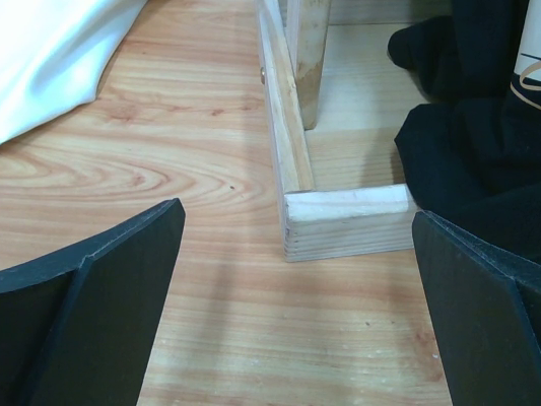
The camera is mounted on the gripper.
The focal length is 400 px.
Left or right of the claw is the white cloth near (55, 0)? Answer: left
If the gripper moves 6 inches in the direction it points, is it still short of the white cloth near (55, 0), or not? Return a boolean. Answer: True
